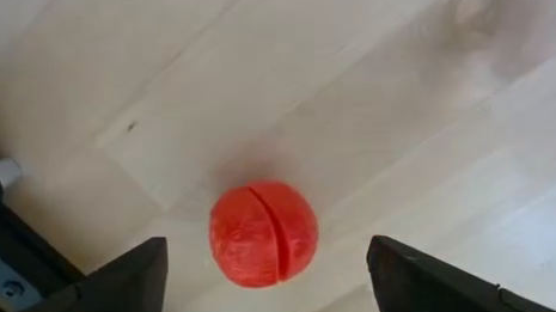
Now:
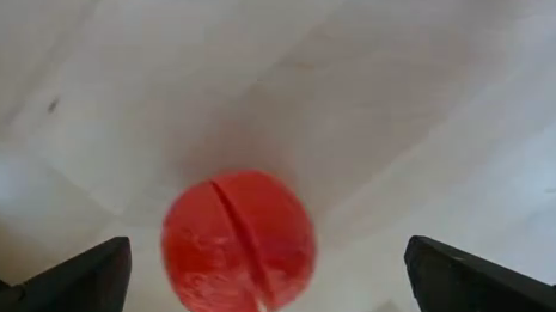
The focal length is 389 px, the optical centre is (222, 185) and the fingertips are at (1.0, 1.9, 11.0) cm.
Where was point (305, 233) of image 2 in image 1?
[311, 225]
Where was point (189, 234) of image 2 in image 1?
[234, 220]
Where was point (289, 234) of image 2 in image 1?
[301, 226]
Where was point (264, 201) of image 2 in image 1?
[285, 202]
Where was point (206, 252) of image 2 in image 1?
[245, 233]
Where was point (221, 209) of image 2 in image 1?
[257, 205]
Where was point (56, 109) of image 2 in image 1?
[134, 129]
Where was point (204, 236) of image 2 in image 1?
[245, 222]
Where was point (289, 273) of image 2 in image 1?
[299, 252]
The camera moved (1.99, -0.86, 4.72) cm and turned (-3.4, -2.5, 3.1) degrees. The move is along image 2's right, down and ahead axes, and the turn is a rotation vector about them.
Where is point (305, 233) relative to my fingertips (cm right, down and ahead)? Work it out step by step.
Same point in image 1: (311, 225)
Lens distortion: small
Without the rotation = (311, 225) rotated by (3.4, 2.5, -3.1) degrees = (330, 197)
Parallax in y = 197 − 233 = -36 px
Pixels from centre = 197 − 185 = 12 px
Depth = (focal length × move down − pixels from centre × move ahead) ÷ parallax = (389 × (-0.86) − 12 × 4.72) ÷ (-36) = (-334.54 − 56.64) ÷ (-36) = -391.18 ÷ (-36) = 10.9 cm
Right of the camera = (x − centre x) × depth ÷ focal length = (305 − 222) × 10.9 ÷ 389 = 2.3 cm
Down from the camera = (y − centre y) × depth ÷ focal length = (233 − 185) × 10.9 ÷ 389 = 1.3 cm
From the fingertips = (right, down, depth) − fingertips = (2.3, 1.3, 10.9) − (1.0, 1.9, 11.0) = (1.3, -0.6, -0.1) cm
Between the fingers? yes
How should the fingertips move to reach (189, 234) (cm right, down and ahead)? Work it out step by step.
Same point in image 1: (234, 220)
Lens distortion: small
Without the rotation = (234, 220) rotated by (3.4, 2.5, -3.1) degrees = (252, 196)
Parallax in x = 252 − 189 = 63 px
Pixels from centre = 252 − 222 = 30 px
Depth = (focal length × move right − pixels from centre × move ahead) ÷ parallax = (389 × 1.99 − 30 × 4.72) ÷ 63 = (774.11 − 141.6) ÷ 63 = 632.51 ÷ 63 = 10.0 cm
Right of the camera = (x − centre x) × depth ÷ focal length = (189 − 222) × 10.0 ÷ 389 = -0.8 cm
Down from the camera = (y − centre y) × depth ÷ focal length = (234 − 185) × 10.0 ÷ 389 = 1.3 cm
From the fingertips = (right, down, depth) − fingertips = (-0.8, 1.3, 10.0) − (1.0, 1.9, 11.0) = (-1.8, -0.6, -1.0) cm
Between the fingers? yes
